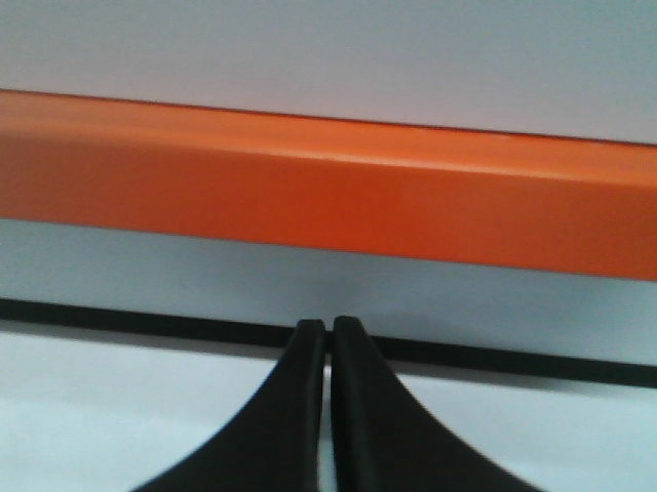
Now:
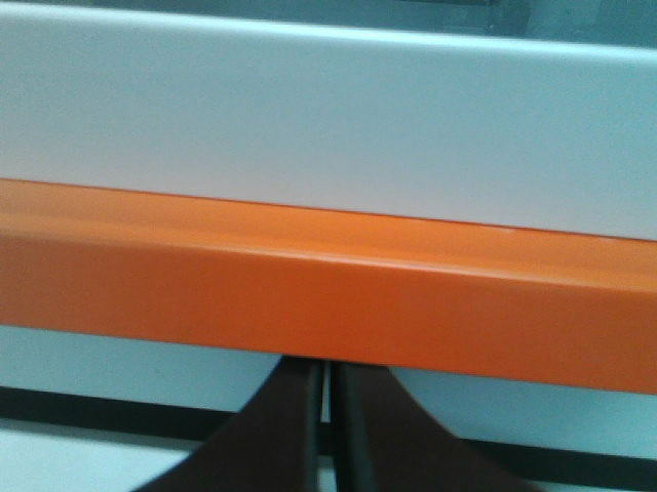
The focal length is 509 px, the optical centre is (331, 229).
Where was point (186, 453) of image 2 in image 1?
[209, 355]
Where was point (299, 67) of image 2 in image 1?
out of view
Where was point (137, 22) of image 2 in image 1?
out of view
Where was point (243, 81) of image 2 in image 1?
out of view
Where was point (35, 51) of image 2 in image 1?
out of view
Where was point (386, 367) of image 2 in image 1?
on the gripper
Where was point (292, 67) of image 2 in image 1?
out of view
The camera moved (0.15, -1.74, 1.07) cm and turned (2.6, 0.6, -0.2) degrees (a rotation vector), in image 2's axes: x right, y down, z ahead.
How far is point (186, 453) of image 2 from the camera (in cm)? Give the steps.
In image 1: (209, 355)
Lens distortion: small
Without the rotation = (209, 355) rotated by (-2.6, -0.6, 0.2) degrees = (201, 380)
Shift in y = 380 − 453 = -73 px
Pixels from centre = 380 − 229 = 151 px
Depth = (focal length × move down − pixels from centre × move ahead) ÷ shift = (509 × (-1.74) − 151 × 1.07) ÷ (-73) = (-885.66 − 161.57) ÷ (-73) = -1047.23 ÷ (-73) = 14.3 cm
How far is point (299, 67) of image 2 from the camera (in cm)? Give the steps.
In image 1: out of view, so can't triangulate
Depth ≈ 9.4 cm
